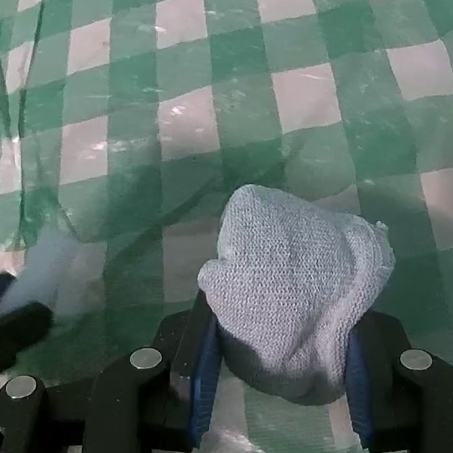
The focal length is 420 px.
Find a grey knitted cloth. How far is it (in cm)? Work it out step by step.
Location: (296, 271)
Edges: (208, 261), (356, 322)
Size in the image = sqrt((356 - 208)^2 + (322 - 261)^2) = 160 px
True size ≈ 3.8 cm
Depth = focal length * true size / size in the image = 420 * 3.8 / 160 = 10.0 cm
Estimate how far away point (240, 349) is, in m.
0.094
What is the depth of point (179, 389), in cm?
7.2
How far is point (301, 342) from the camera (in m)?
0.091
